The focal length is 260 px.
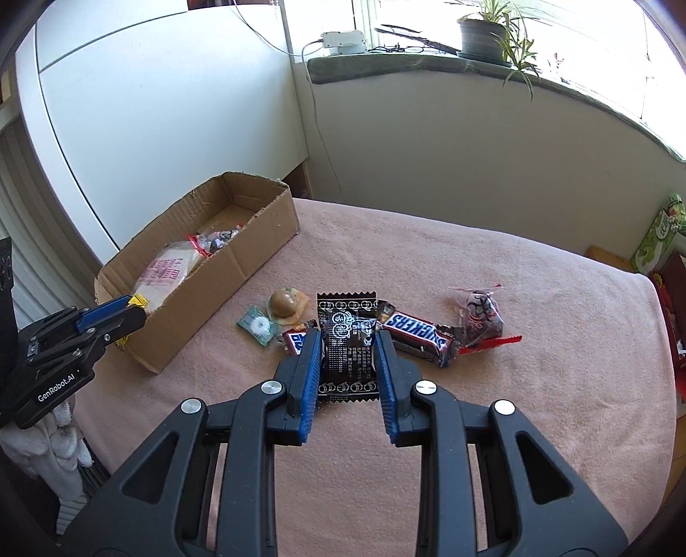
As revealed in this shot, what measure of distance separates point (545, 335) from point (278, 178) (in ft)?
2.320

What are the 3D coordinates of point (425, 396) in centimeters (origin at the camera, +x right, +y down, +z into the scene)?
(2.6, 3.9, 7.3)

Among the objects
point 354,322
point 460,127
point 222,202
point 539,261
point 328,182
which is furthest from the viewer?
point 328,182

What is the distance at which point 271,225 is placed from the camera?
282 mm

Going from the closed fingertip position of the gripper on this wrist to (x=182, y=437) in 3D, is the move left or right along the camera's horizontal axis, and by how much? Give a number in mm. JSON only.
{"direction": "left", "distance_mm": 44}

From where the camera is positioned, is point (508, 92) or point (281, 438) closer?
point (281, 438)

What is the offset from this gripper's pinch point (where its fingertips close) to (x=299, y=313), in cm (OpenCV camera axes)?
(-4.3, 0.4, 11.6)

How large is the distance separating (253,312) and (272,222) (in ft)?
0.325

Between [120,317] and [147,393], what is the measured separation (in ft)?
0.382

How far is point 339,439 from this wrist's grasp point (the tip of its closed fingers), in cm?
9.6

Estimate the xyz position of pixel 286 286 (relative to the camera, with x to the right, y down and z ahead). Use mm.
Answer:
(-61, 17, 274)

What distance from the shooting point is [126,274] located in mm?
279

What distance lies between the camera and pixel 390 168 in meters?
0.700

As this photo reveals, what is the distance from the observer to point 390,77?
51.7 centimetres

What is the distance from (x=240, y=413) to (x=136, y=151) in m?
0.464

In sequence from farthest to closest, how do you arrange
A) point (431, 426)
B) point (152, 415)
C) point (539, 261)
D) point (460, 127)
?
1. point (460, 127)
2. point (539, 261)
3. point (152, 415)
4. point (431, 426)

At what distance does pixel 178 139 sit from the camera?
14.74 inches

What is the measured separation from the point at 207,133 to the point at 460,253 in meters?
0.510

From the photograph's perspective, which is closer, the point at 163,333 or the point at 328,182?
the point at 163,333

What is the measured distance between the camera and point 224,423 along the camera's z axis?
6.2cm

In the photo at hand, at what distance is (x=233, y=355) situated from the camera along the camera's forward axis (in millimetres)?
224

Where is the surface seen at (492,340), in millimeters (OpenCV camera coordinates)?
(118, 56, 181)

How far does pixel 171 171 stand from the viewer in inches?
15.17

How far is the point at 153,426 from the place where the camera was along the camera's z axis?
0.169m

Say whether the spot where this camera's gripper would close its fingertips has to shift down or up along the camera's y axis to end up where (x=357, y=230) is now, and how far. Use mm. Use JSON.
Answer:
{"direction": "up", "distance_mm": 86}

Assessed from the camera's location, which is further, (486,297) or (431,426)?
(486,297)

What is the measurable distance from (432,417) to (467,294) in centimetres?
20.2
